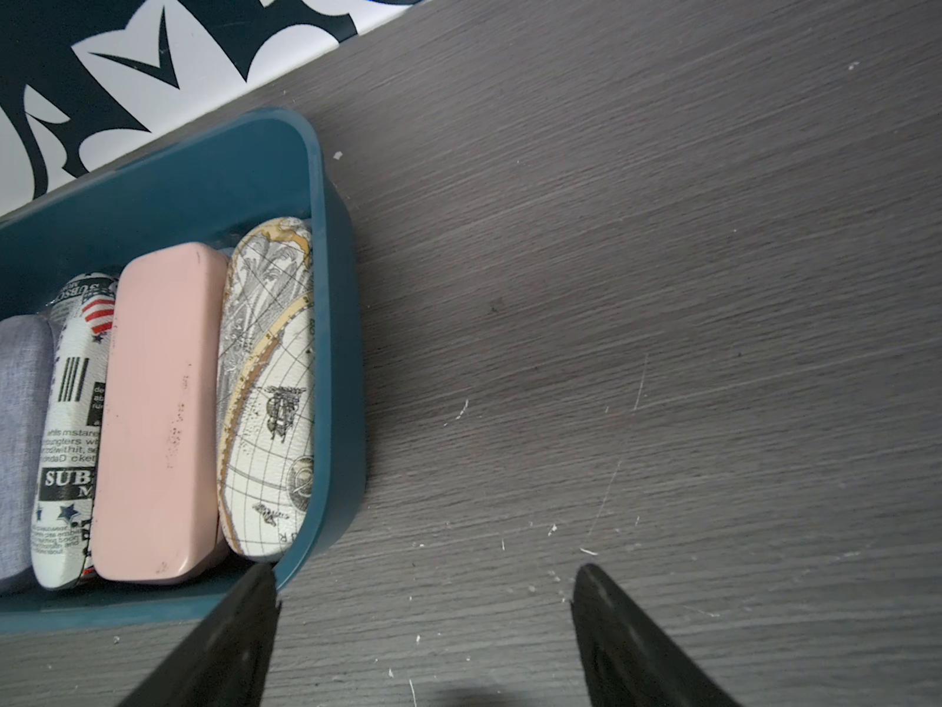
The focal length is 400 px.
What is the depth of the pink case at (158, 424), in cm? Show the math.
True size ≈ 16.1 cm
Opposite edges: (158, 582), (159, 250)
Size in the image = √((159 − 158)² + (582 − 250)²) = 332 px
Distance from the camera = focal length × true size / size in the image = 400 × 16.1 / 332 = 19.4 cm
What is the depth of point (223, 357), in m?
0.20
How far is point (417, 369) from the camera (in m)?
0.24
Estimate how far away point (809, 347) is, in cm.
18.2
